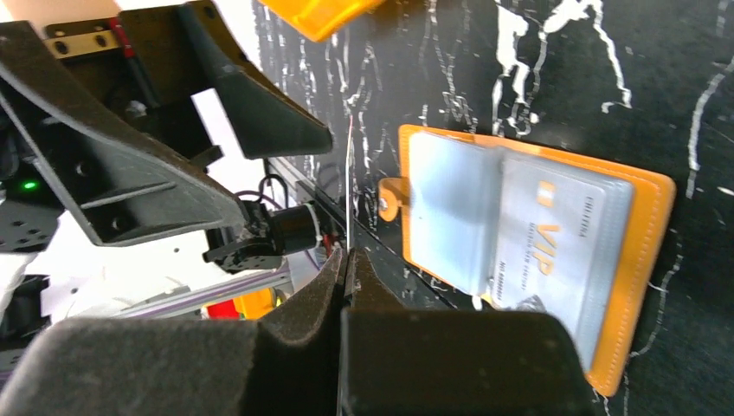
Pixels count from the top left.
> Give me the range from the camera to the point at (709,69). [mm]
117 mm
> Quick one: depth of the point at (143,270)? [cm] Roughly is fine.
44 cm
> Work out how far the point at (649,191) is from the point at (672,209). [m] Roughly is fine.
0.01 m
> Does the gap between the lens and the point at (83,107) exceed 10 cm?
yes
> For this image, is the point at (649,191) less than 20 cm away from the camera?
yes
